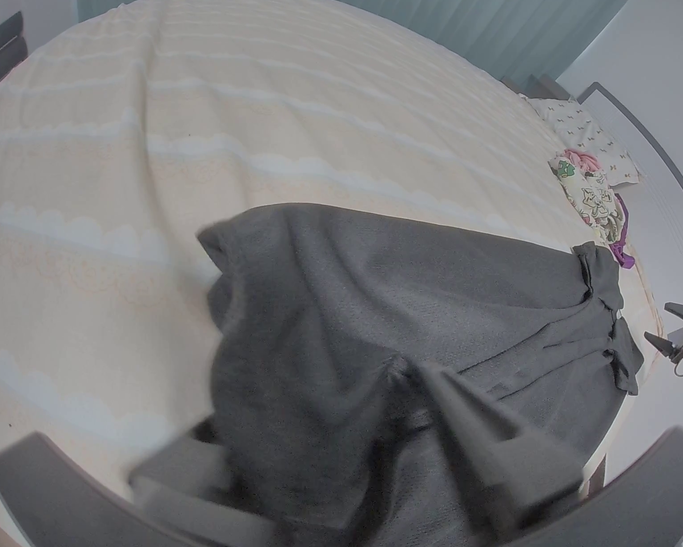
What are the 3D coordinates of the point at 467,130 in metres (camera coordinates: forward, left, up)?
(0.260, -0.176, 0.199)

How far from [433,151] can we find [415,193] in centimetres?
7.8

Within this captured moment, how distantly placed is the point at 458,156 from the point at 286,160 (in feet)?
0.621

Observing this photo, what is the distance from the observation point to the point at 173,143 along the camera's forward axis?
0.110m

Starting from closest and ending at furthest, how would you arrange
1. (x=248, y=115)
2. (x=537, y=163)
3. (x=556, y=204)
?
(x=248, y=115)
(x=556, y=204)
(x=537, y=163)

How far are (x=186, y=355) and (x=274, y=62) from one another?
26.9 centimetres

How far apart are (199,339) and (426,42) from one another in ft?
3.531

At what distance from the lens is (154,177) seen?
0.325ft

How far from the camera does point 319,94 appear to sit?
17.5 cm

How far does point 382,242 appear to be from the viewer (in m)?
0.130

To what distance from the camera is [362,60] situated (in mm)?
252

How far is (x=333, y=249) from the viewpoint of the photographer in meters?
0.122

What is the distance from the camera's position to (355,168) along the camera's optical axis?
15.0 centimetres

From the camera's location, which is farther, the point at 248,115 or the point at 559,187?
the point at 559,187

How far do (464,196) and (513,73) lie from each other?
1.870m

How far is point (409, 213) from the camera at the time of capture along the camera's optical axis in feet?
0.490

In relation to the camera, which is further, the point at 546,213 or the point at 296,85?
the point at 546,213

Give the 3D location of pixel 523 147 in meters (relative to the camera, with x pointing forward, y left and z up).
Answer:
(0.351, -0.376, 0.255)

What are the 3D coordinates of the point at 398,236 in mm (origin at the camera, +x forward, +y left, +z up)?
(136, -34, 22)

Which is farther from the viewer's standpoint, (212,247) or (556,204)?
(556,204)

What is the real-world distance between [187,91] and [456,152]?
0.863 ft

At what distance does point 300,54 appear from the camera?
0.204 metres

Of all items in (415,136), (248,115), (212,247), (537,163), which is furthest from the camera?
(537,163)
